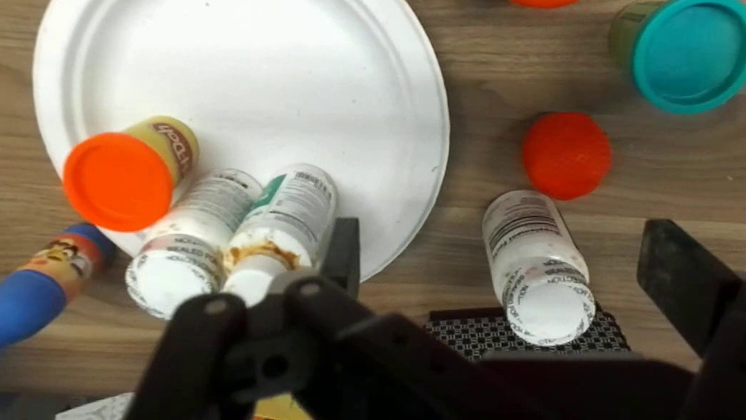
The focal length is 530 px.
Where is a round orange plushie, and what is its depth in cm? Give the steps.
Pixel: (567, 156)
Opposite edges: (521, 156), (612, 156)
Span in pixels = 612 − 521 = 91 px
True span ≈ 4.4 cm
Distance from the camera = focal length × true span / span in pixels = 530 × 4.4 / 91 = 25.6 cm
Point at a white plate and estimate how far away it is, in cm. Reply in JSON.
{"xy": [264, 61], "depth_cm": 28.1}
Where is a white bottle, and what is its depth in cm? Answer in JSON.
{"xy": [533, 240], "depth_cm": 24.9}
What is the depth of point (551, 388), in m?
0.088
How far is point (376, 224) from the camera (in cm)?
30.4
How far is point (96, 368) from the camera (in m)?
0.373
